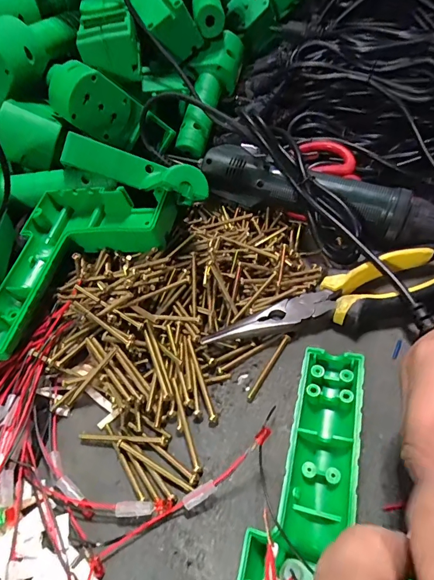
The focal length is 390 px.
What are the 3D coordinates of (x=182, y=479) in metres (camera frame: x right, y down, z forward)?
(-0.019, 0.105, 0.217)

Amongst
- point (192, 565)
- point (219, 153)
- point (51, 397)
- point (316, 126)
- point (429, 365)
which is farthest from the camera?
point (316, 126)

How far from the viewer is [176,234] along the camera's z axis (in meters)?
0.33

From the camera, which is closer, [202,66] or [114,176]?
[114,176]

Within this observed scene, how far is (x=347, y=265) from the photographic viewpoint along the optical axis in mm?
313

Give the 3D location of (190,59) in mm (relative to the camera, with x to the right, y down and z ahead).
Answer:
(-29, -259, 440)

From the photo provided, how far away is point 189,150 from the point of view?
43.1 centimetres

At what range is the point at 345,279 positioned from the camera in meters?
0.28

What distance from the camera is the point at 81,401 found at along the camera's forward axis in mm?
264

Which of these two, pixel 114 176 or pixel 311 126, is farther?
pixel 311 126

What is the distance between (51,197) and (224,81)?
244 millimetres

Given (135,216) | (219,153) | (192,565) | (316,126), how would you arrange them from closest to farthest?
(192,565) → (135,216) → (219,153) → (316,126)

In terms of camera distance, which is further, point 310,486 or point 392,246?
point 392,246

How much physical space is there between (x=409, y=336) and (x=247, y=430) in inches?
5.32

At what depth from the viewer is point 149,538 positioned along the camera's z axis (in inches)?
8.02

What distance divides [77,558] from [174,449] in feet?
0.23

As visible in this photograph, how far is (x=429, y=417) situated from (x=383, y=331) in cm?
13.6

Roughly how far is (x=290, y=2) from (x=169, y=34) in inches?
8.09

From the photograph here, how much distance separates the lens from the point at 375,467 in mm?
214

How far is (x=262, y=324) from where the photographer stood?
0.27 m

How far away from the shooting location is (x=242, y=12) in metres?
0.49

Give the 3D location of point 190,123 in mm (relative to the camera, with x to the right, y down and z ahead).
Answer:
(-29, -181, 427)

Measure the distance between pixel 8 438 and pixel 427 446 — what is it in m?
0.22
